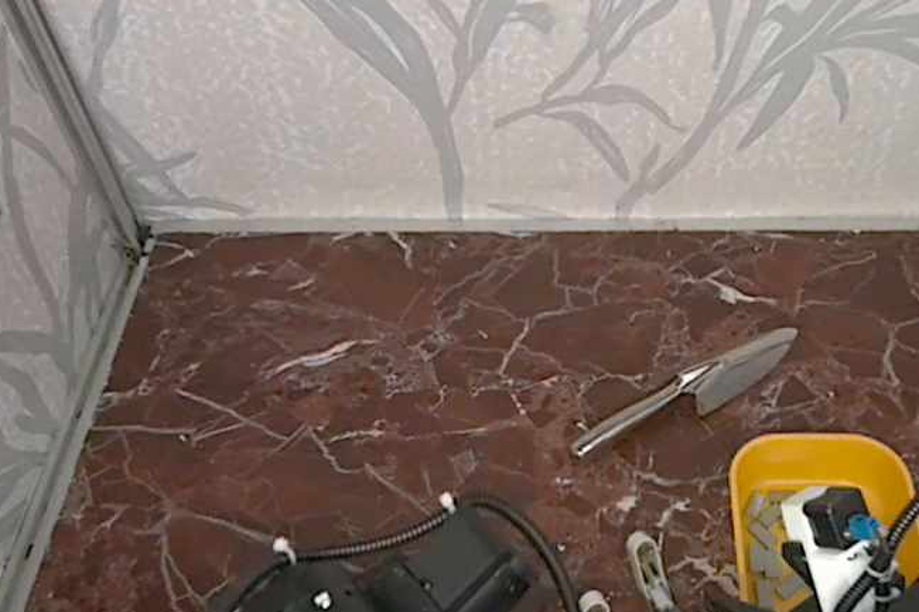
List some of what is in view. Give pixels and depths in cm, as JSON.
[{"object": "silver metal trowel", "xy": [717, 380], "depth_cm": 108.6}]
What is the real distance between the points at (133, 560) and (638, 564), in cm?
46.9
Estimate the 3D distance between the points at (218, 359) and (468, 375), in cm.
27.2
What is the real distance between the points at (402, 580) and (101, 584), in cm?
49.9
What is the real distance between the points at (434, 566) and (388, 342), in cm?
56.2
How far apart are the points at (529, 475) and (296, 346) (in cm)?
30.5
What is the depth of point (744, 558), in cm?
89.9
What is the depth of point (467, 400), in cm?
108.4
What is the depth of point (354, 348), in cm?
112.9
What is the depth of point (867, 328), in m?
1.150
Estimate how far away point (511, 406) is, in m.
1.084
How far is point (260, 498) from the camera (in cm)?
100.8
